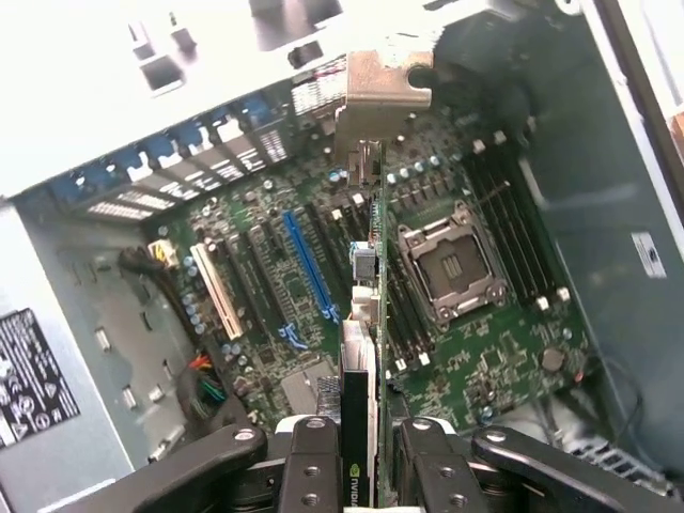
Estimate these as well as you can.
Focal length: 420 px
Pushing the motherboard at column 487, row 337 from its right side in the image, would it travel toward the edge or the middle of the photo? The middle
Scanning this image left to right, as in English, would you reach the CPU socket before or after the centre? After
